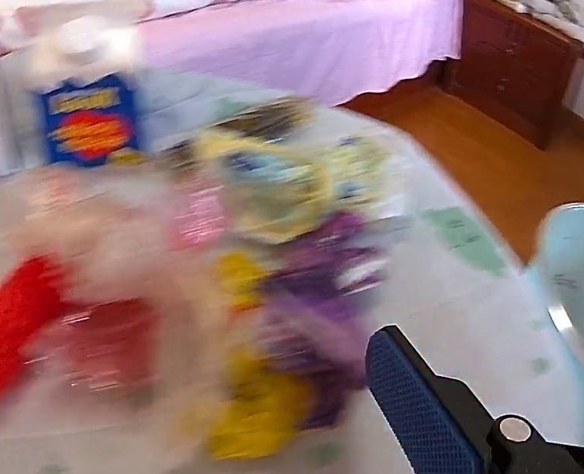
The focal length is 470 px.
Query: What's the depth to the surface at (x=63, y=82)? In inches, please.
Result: 10.2
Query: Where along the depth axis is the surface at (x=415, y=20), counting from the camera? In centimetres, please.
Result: 148.6
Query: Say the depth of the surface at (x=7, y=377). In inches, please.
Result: 6.8
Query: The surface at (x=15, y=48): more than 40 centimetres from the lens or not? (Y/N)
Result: Y
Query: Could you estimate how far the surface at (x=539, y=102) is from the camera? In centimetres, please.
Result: 164.4
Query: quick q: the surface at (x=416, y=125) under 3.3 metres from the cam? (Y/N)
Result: Y
